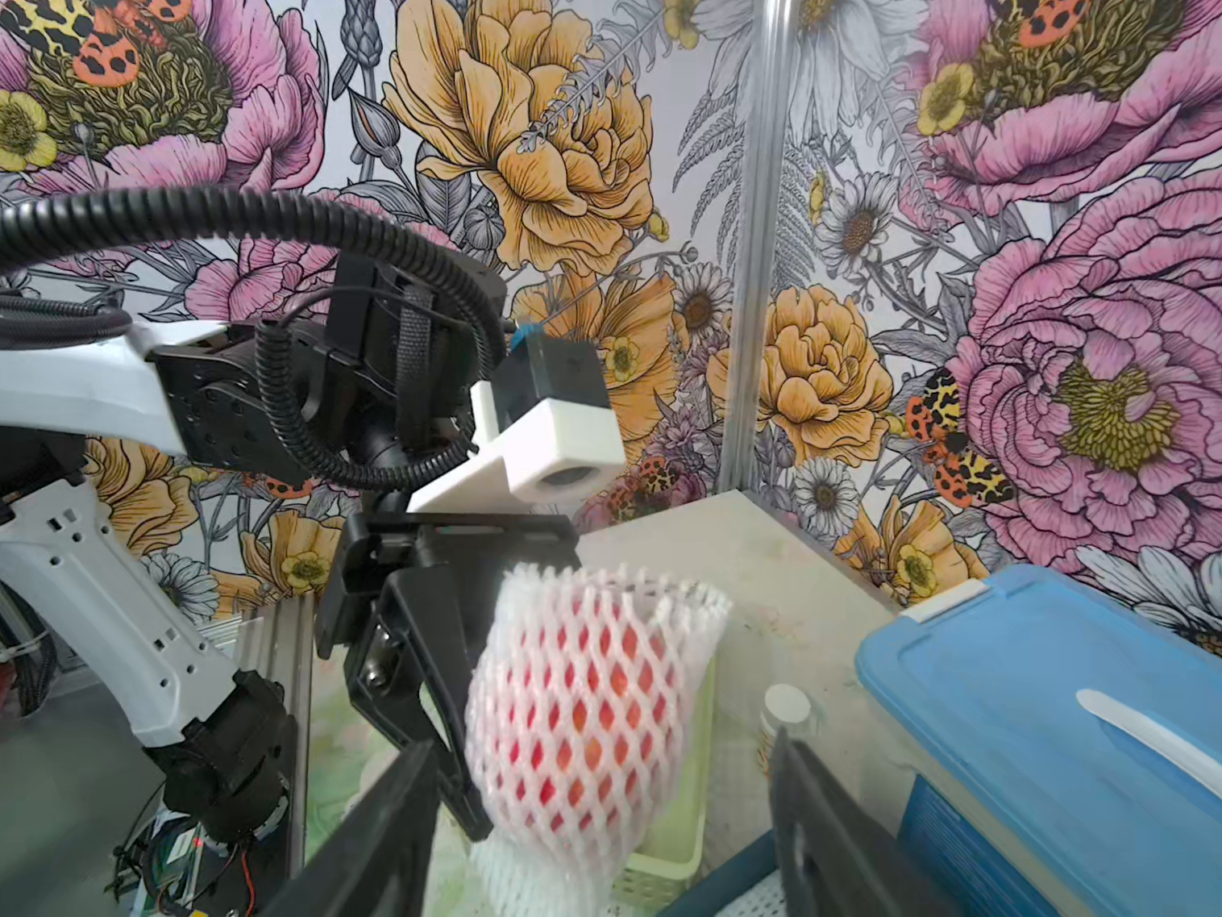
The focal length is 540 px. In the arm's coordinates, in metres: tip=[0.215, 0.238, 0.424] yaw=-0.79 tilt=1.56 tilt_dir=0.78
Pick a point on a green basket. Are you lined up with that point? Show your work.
Green basket: pixel (654, 881)
Where the gripper would land if lowered straight down: below the picture
Error right in the picture: about 0.026 m
Error up in the picture: about 0.157 m
Picture right, in the arm's axes = (cos(yaw), sin(yaw)) = (cos(-0.79), sin(-0.79)) = (0.704, -0.710)
Picture up, in the arm's axes = (-sin(yaw), cos(yaw)) = (0.710, 0.704)
Move = error right * picture right + error up * picture up = 0.026 * (0.704, -0.710) + 0.157 * (0.710, 0.704) = (0.130, 0.092) m
Goal = tip + move = (0.215, 0.238) + (0.130, 0.092) = (0.345, 0.330) m
Length of the move = sqrt(0.130^2 + 0.092^2) = 0.159 m
Lined up (within 0.02 m)? 0.159 >= 0.02, so no
